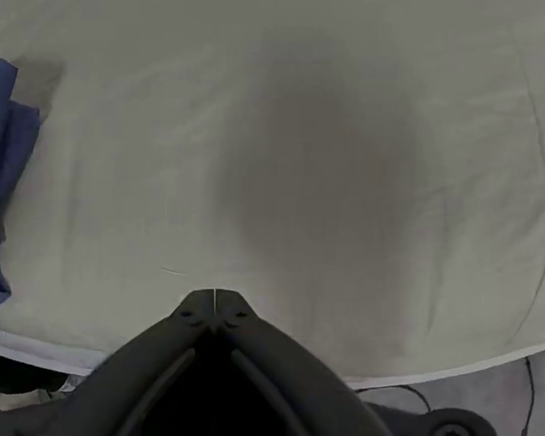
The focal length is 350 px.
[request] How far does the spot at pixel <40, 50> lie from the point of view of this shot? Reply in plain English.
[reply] From where the picture was taken, the spot at pixel <40, 50> is about 21.9 centimeters away.
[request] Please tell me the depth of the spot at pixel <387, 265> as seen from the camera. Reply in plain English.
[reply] The spot at pixel <387, 265> has a depth from the camera of 19.8 centimeters.
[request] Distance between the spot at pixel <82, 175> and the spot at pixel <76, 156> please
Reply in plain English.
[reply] A string stretched from the spot at pixel <82, 175> to the spot at pixel <76, 156> would measure 1.5 centimeters.
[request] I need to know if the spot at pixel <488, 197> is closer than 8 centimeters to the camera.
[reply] no
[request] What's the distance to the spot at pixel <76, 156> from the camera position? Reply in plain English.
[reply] The camera sees the spot at pixel <76, 156> at a depth of 20.8 centimeters.
